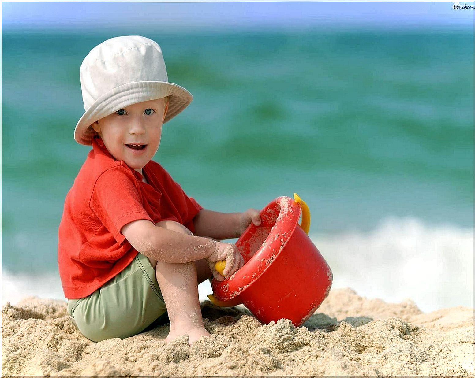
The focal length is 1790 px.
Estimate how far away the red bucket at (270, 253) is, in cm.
345.3
